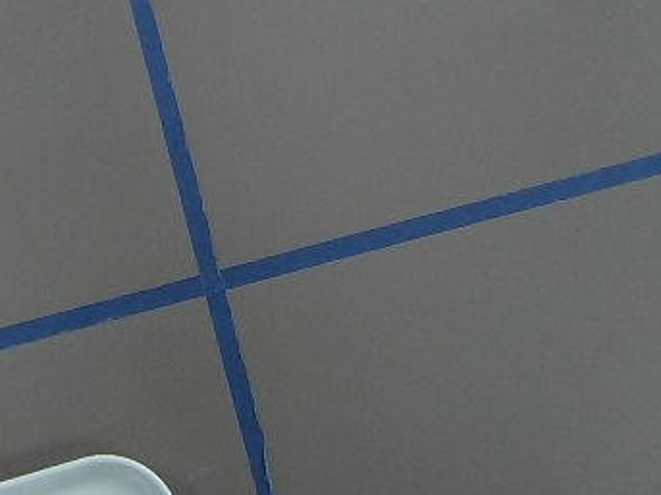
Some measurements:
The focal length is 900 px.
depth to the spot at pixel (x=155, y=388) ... 408 mm
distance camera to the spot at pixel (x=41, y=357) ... 404 mm
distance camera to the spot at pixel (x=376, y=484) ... 417 mm
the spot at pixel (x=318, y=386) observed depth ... 418 mm
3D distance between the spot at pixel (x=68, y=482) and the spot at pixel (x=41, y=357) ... 57 mm
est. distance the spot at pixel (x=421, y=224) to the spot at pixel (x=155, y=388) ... 146 mm
